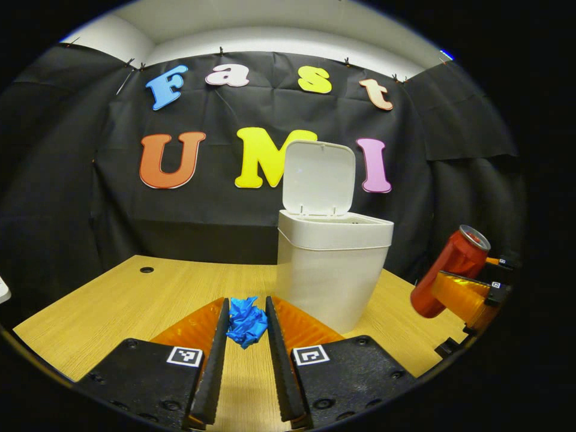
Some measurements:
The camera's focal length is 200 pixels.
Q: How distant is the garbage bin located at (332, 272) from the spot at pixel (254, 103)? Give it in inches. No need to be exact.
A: 31 in or so.
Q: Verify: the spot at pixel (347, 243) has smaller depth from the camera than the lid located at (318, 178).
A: Yes.
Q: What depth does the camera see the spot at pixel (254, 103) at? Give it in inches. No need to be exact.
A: Around 27 in.
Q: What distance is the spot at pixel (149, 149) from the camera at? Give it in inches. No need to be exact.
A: Around 23 in.
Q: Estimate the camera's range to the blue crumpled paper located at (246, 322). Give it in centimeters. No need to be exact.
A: That's 11 cm.
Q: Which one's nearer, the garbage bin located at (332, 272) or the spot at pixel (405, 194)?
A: The nearer one is the garbage bin located at (332, 272).
